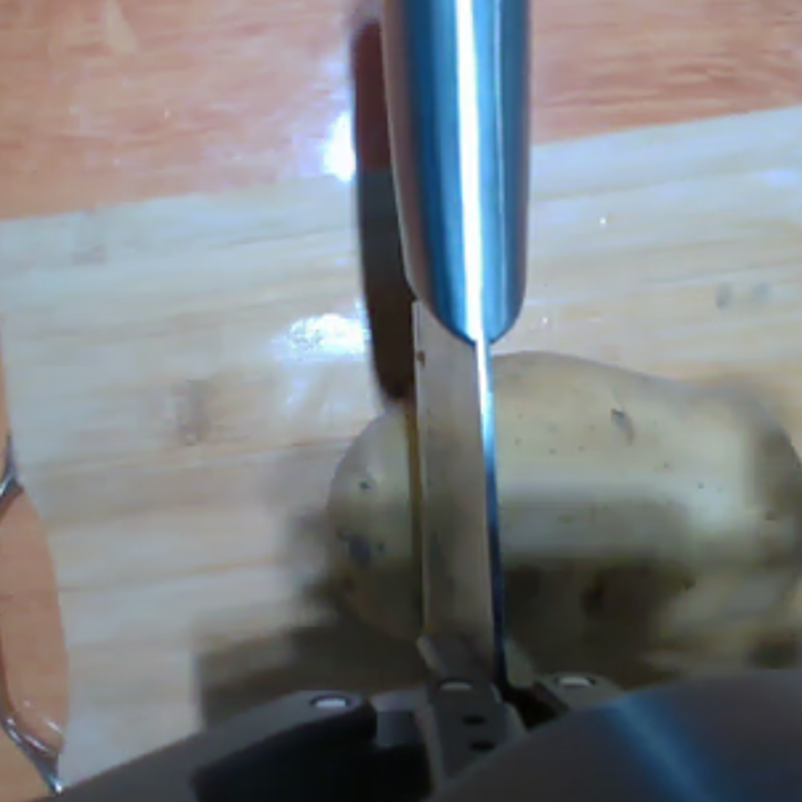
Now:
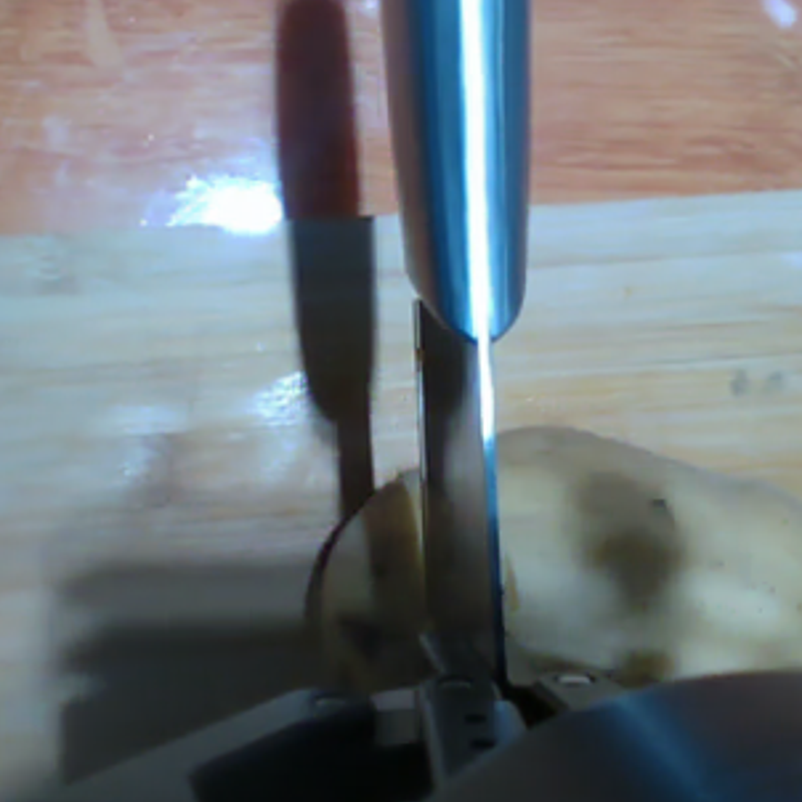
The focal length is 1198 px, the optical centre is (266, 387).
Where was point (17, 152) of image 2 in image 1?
[52, 140]
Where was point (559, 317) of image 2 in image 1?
[544, 249]
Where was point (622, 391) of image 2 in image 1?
[610, 313]
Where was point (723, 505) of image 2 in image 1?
[681, 415]
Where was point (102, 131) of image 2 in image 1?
[124, 114]
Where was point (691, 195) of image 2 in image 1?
[677, 121]
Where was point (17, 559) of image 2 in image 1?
[75, 496]
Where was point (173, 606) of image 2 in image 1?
[212, 530]
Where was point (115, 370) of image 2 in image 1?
[146, 327]
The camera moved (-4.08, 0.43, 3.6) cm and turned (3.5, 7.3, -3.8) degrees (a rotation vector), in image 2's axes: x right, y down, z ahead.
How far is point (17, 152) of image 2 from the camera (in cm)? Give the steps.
Match in image 1: (52, 140)
Lens distortion: small
Without the rotation = (52, 140) rotated by (-3.5, -7.3, 3.8) degrees = (-92, 190)
Disparity in x = -92 − 17 = -109 px
Pixels from centre = -92 − 266 = -358 px
Depth = (focal length × move right − pixels from centre × move ahead) / disparity = (1198 × (-4.08) − (-358) × 3.6) / (-109) = (-4887.84 − (-1288.8)) / (-109) = -3599.04 / (-109) = 33.0 cm
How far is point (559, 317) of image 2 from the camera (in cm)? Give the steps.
Match in image 1: (544, 249)
Lens distortion: small
Without the rotation = (544, 249) rotated by (-3.5, -7.3, 3.8) degrees = (392, 338)
Disparity in x = 392 − 559 = -167 px
Pixels from centre = 392 − 266 = 126 px
Depth = (focal length × move right − pixels from centre × move ahead) / disparity = (1198 × (-4.08) − 126 × 3.6) / (-167) = (-4887.84 − 453.6) / (-167) = -5341.44 / (-167) = 32.0 cm
